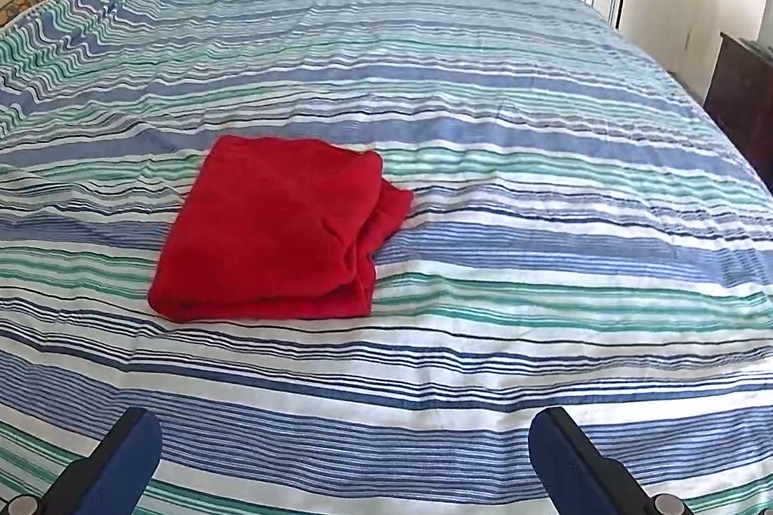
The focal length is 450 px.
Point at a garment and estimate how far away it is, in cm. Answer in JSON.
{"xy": [275, 239], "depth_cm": 35.2}
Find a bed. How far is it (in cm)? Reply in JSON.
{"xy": [552, 257], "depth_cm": 35.7}
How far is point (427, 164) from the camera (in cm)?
46.1
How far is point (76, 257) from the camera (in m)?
0.41
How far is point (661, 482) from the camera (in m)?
0.21
